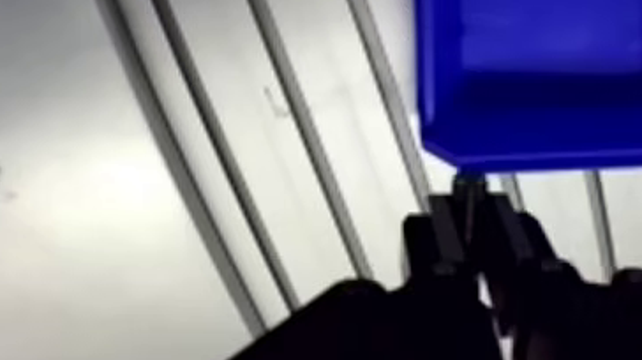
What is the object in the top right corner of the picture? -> a blue plastic bin
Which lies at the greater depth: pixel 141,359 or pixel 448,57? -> Pixel 141,359
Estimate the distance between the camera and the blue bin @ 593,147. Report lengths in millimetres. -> 305 millimetres
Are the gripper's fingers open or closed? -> closed, or nearly so
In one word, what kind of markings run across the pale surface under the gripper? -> stripes
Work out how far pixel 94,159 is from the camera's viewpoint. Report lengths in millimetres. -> 380 millimetres
